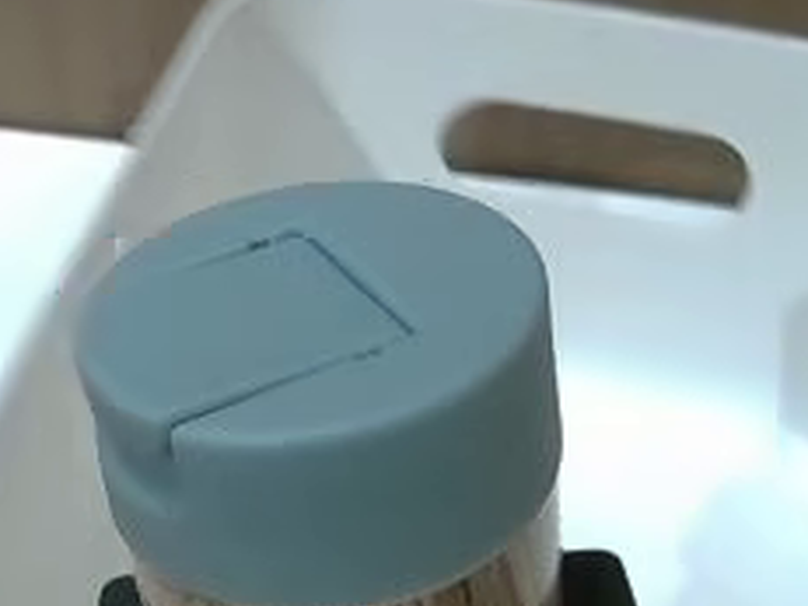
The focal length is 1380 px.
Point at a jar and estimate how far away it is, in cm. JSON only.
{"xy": [320, 366], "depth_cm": 12.1}
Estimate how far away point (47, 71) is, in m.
0.469
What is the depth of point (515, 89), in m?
0.348
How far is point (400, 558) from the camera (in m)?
0.119
